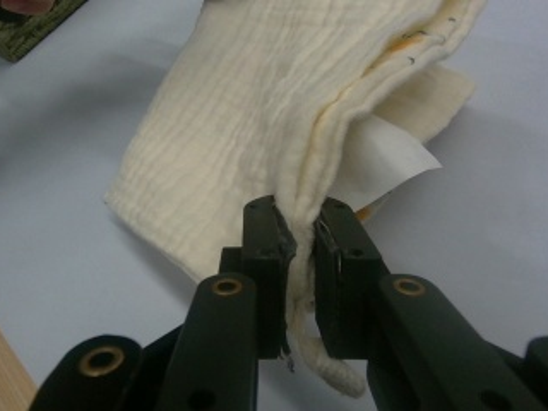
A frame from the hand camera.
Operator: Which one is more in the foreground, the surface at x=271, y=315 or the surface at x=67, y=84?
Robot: The surface at x=271, y=315.
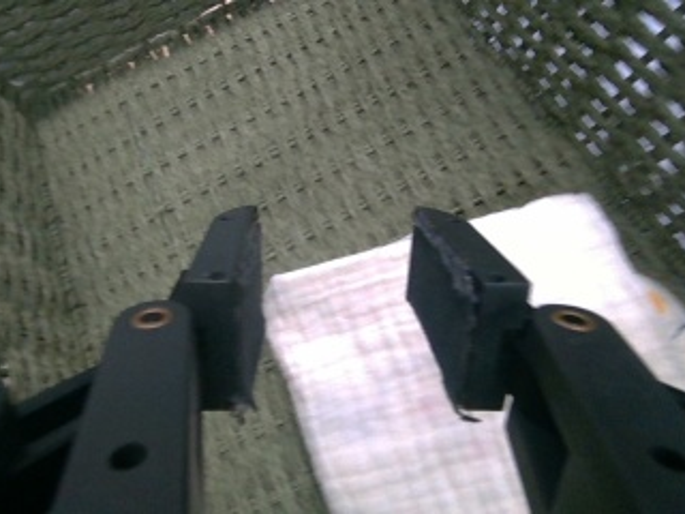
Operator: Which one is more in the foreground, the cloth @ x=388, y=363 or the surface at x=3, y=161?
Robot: The cloth @ x=388, y=363.
